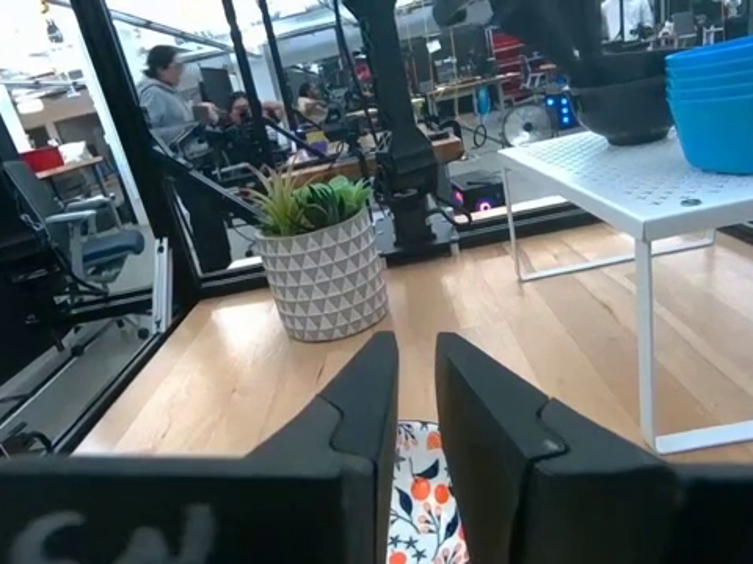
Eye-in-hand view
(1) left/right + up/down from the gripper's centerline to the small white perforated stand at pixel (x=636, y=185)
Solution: The move is 0.169 m right and 0.000 m up.
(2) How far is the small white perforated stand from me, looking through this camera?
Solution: Depth: 0.337 m.
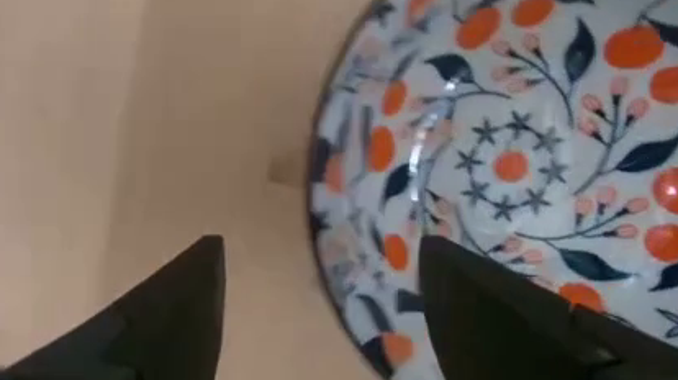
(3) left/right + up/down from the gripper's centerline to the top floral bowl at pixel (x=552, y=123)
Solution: The move is 0.075 m right and 0.017 m up.
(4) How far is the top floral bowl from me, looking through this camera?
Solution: Depth: 0.158 m.
